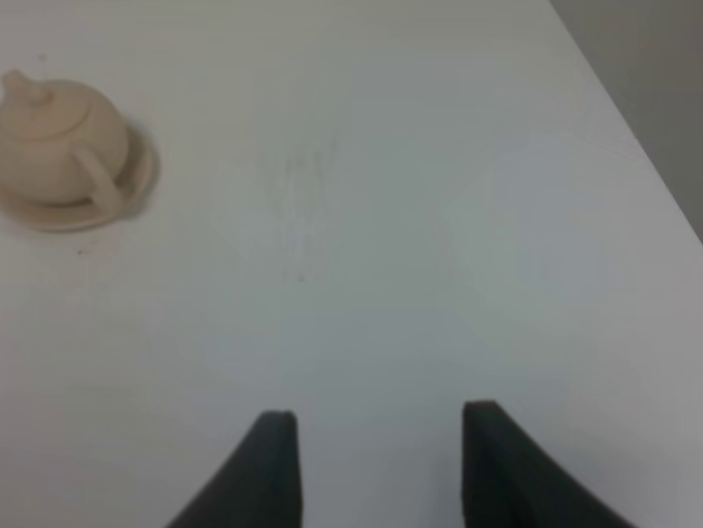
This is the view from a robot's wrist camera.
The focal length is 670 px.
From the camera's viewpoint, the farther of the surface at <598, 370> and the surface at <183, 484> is the surface at <598, 370>.
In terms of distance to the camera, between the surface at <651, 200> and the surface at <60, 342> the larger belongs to the surface at <651, 200>.
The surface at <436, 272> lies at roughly 45 centimetres from the camera.
